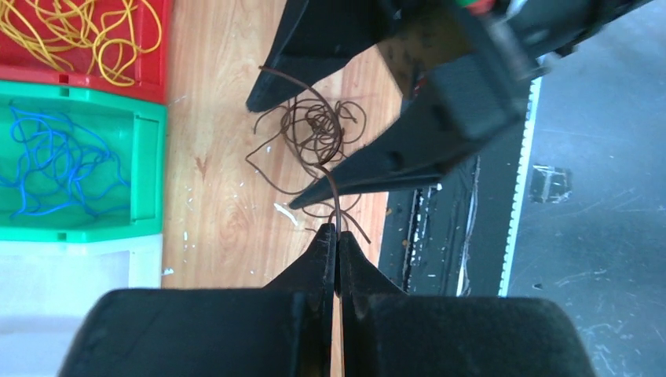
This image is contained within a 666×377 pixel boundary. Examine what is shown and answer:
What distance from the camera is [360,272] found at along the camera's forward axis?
9.2 cm

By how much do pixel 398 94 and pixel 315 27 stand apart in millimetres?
241

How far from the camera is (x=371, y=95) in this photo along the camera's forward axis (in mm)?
373

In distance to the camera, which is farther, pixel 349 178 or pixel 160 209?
pixel 160 209

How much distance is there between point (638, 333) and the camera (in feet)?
1.470

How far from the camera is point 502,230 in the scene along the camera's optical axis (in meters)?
0.407

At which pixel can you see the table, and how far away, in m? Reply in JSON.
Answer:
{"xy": [212, 118], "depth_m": 0.349}

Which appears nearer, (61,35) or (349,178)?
(349,178)

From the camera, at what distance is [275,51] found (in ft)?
0.520

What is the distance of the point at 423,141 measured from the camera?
10.8 cm

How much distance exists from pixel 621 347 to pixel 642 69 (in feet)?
1.186

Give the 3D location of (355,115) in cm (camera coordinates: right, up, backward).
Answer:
(1.8, 8.4, -37.2)

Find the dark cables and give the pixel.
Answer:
(314,129)

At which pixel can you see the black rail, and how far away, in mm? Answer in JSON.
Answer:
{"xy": [440, 228], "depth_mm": 398}

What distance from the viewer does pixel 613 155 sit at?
42.3 cm

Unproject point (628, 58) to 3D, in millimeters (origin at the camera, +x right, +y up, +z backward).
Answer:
(361, 166, -417)

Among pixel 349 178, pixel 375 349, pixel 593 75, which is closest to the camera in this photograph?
pixel 375 349

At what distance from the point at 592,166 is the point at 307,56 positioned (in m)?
0.418

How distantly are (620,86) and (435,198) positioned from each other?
27.7 centimetres

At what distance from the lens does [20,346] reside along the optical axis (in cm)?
33.0
